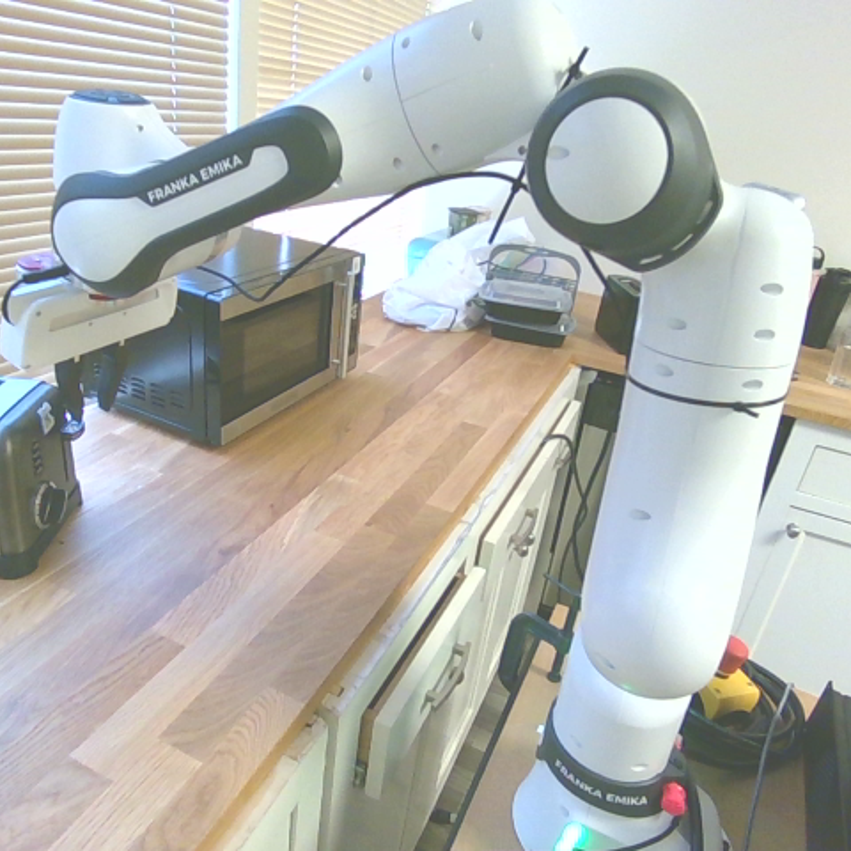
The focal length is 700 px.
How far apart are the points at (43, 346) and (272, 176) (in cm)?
32.8
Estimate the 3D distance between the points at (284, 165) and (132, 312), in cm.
34.6
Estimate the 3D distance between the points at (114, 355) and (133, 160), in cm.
23.9
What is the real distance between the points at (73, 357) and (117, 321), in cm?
5.9
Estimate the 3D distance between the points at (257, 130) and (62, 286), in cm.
30.3
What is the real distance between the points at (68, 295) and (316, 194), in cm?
30.8
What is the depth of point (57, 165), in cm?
62.8
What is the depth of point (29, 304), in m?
0.646
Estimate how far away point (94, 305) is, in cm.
71.5
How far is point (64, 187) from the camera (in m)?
0.545
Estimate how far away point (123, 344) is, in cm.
78.7
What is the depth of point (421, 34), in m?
0.473
